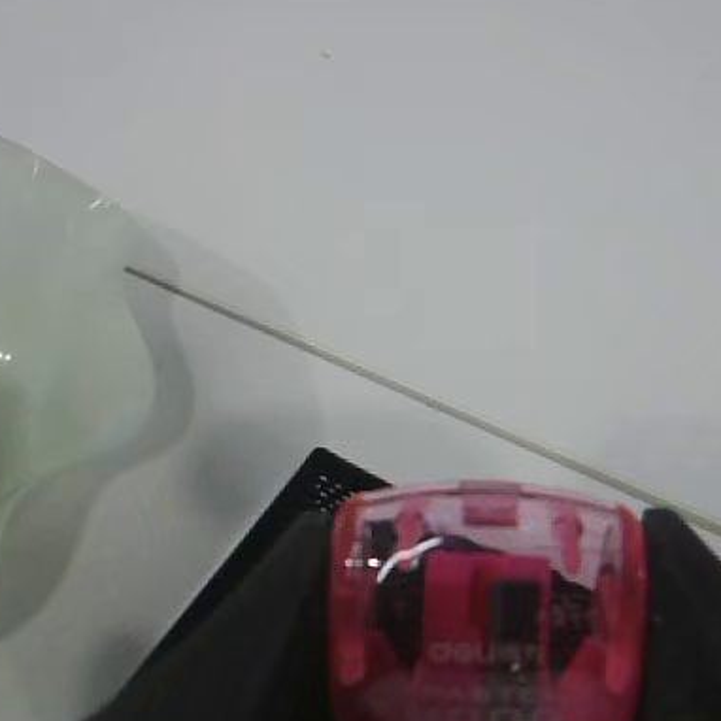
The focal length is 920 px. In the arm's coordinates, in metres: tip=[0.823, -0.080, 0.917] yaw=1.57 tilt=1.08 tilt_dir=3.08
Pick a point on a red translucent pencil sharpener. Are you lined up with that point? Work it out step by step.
Red translucent pencil sharpener: at (489, 676)
Where the gripper would land if it went straight down: (480, 537)
Error right in the image: about 0.000 m
Error up in the image: about -0.020 m
Image right, in the arm's axes = (cos(yaw), sin(yaw)) = (cos(1.57), sin(1.57)) = (0.001, 1.000)
Image up, in the arm's axes = (-sin(yaw), cos(yaw)) = (-1.000, 0.001)
Move = error right * image right + error up * image up = 0.000 * (0.001, 1.000) + (-0.020) * (-1.000, 0.001) = (0.020, 0.000) m
New position = tip + move = (0.823, -0.080) + (0.020, 0.000) = (0.843, -0.080) m
Length of the move = sqrt(0.020^2 + 0.000^2) = 0.02000 m
Lined up (within 0.02 m)? 0.02000 >= 0.02, so no
